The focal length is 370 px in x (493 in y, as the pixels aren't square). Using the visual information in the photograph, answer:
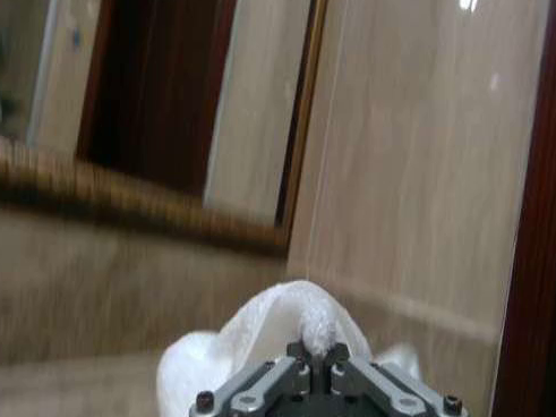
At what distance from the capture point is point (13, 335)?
0.373 metres

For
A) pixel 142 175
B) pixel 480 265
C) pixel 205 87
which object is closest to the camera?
pixel 480 265

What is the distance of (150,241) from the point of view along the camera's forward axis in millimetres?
477

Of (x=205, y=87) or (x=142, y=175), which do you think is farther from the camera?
(x=142, y=175)

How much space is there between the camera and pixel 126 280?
458 mm

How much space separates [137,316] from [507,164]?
1.908 ft

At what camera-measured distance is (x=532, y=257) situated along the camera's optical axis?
20.43 inches

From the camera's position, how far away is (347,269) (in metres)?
0.721

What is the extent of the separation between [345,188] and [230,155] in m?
0.340

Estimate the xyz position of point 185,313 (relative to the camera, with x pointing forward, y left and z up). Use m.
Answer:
(0.524, 0.131, -0.112)

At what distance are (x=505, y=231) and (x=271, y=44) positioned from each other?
640mm

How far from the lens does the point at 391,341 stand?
0.617 metres

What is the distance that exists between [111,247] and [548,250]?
1.939 ft

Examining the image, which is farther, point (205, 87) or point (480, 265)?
point (205, 87)

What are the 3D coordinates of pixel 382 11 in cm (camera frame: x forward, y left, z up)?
(77.6, -21.9, 30.8)

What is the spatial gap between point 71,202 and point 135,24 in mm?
1245

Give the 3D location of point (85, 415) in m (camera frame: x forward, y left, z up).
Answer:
(0.359, 0.186, -0.151)

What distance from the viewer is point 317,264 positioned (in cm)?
75.9

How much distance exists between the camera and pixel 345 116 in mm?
785

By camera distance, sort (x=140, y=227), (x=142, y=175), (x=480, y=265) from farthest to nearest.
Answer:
(x=142, y=175) → (x=480, y=265) → (x=140, y=227)

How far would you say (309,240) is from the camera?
779 millimetres

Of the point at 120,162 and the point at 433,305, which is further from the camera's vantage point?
the point at 120,162

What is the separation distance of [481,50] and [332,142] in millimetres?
305
